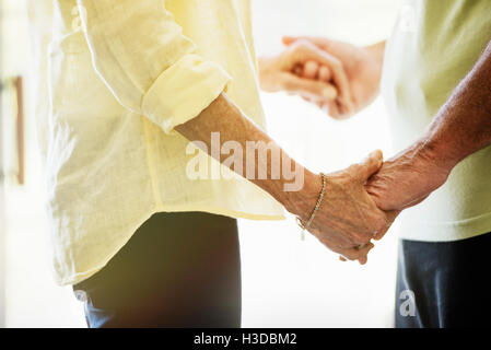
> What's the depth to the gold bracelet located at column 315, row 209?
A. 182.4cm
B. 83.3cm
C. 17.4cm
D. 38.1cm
B.
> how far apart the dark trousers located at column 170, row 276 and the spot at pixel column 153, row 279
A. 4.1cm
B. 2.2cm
B.
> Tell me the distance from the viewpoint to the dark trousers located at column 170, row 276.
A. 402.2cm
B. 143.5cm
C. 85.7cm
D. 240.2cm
C.
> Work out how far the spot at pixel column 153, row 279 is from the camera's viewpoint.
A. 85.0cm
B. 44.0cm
A.
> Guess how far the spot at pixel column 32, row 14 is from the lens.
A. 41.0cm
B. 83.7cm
B.
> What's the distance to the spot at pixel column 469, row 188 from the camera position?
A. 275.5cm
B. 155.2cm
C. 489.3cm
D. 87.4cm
D.
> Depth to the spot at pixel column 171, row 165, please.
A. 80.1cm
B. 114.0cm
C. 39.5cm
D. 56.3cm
A.
